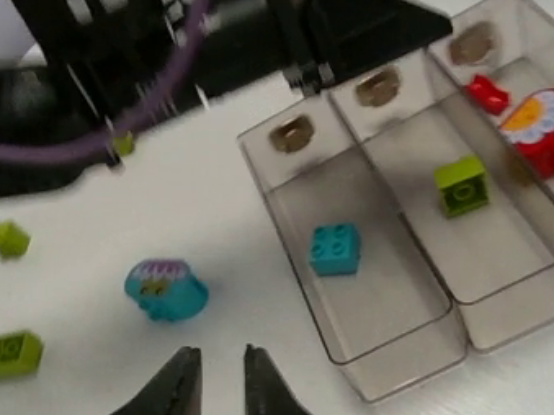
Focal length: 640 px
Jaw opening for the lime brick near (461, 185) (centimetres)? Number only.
3.3
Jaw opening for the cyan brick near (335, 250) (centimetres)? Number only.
3.6
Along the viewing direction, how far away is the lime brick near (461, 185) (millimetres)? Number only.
441
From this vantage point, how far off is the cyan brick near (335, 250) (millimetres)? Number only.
461
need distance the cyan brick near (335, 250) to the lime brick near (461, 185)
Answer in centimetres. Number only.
9.7
